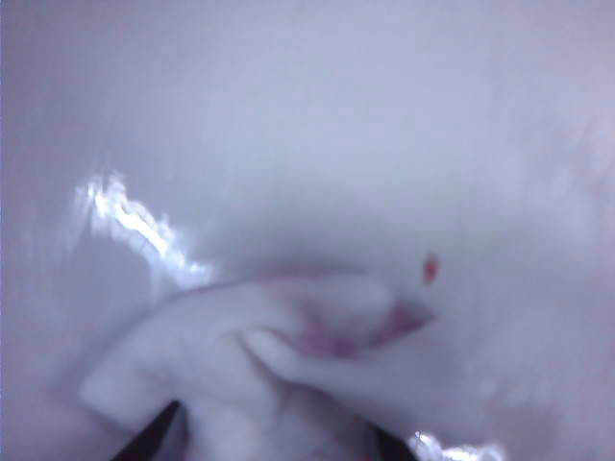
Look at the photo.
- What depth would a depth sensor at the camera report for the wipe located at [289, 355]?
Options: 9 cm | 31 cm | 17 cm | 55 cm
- 9 cm
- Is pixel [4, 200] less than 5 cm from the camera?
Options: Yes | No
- No
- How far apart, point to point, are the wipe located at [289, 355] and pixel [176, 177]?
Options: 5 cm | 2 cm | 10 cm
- 5 cm
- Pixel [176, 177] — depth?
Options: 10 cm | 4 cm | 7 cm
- 10 cm
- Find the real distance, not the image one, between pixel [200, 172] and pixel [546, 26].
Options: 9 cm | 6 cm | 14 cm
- 9 cm
